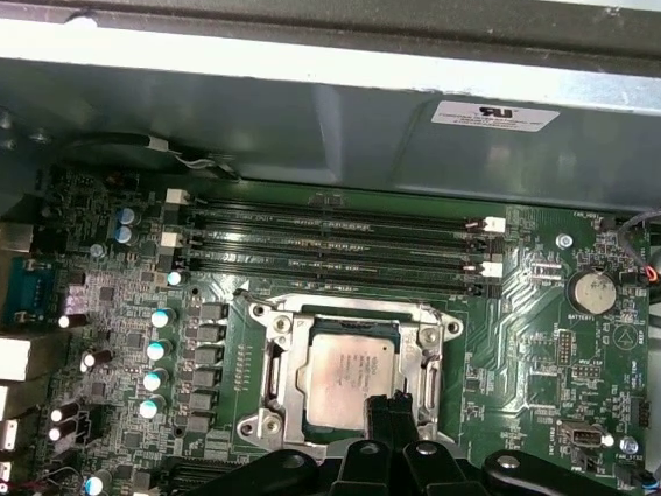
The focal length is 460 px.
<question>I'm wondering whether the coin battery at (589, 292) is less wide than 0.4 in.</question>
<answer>no</answer>
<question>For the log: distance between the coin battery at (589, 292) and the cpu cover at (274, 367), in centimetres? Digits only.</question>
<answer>15.3</answer>
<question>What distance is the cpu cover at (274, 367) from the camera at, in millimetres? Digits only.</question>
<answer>215</answer>
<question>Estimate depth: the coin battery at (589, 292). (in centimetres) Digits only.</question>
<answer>21.9</answer>
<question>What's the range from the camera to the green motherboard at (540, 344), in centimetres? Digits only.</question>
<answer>22.2</answer>
